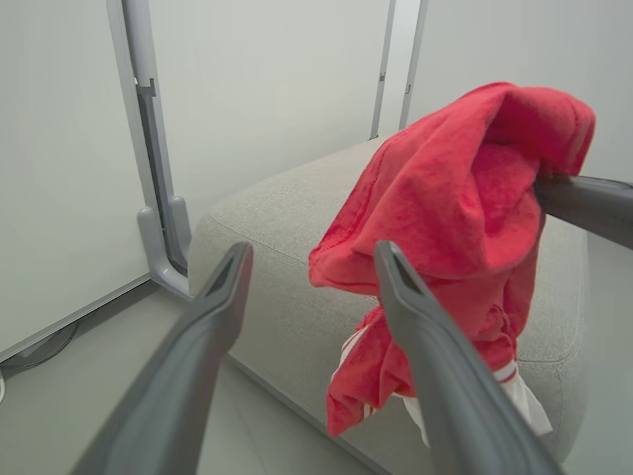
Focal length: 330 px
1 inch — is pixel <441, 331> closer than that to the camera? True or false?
False.
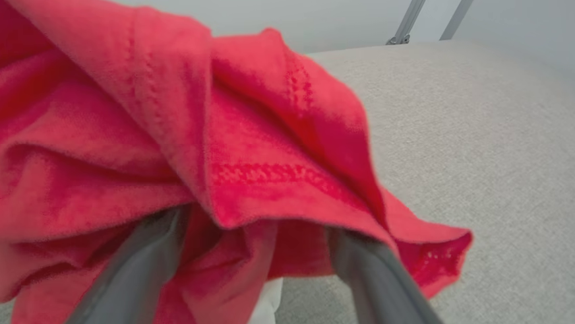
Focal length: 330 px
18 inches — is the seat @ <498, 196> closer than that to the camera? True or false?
True.
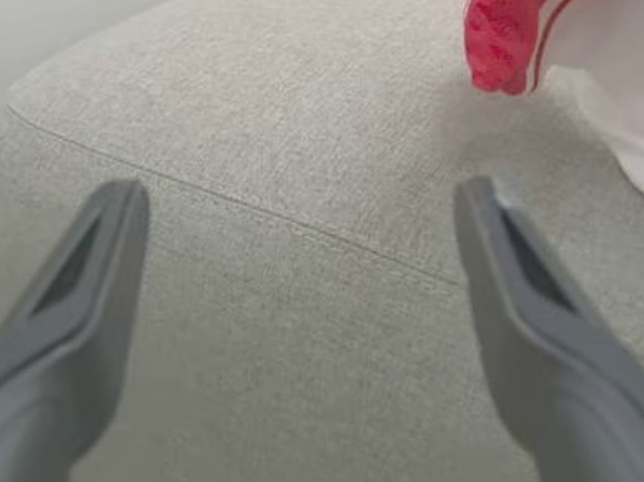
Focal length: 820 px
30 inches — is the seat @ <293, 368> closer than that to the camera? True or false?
True.
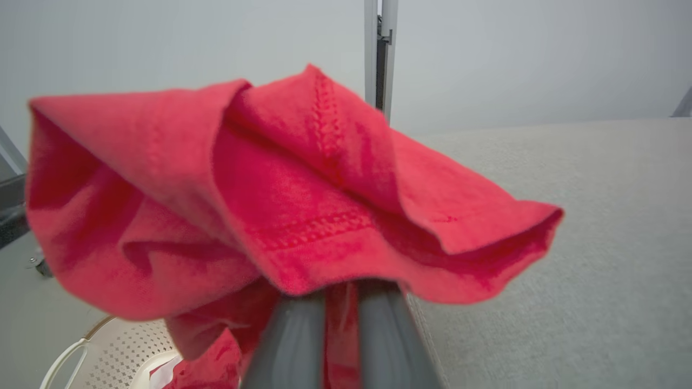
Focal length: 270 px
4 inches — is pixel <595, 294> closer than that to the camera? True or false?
False.
